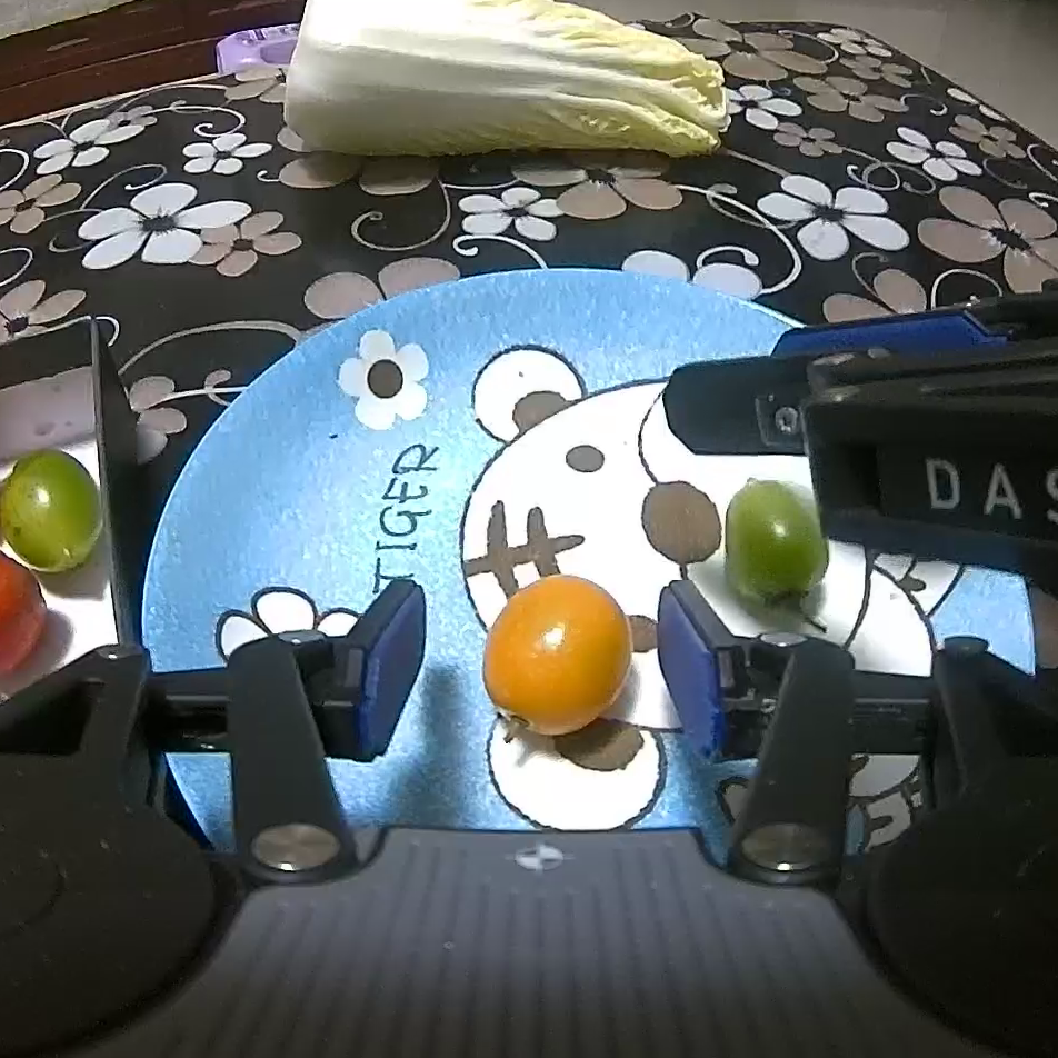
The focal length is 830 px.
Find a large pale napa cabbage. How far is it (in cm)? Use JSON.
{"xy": [501, 71], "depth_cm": 33.3}
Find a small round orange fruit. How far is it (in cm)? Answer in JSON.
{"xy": [557, 655], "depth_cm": 16.5}
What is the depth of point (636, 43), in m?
0.354
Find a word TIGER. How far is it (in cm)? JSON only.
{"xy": [406, 513], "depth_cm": 22.0}
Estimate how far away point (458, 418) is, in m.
0.242
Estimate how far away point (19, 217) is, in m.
0.335
